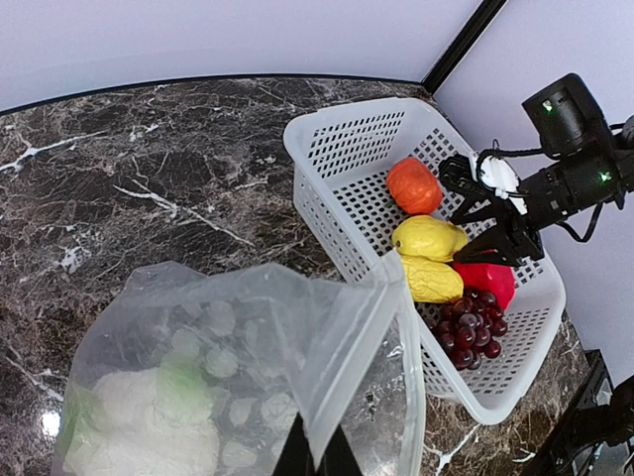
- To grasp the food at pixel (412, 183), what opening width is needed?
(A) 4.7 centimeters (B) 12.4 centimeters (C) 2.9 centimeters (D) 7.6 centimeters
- D
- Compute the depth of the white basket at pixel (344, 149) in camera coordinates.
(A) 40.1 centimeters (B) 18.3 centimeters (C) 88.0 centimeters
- A
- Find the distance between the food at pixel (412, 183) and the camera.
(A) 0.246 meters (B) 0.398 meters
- B
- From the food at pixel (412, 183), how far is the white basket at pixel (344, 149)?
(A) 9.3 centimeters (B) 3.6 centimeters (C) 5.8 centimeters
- A
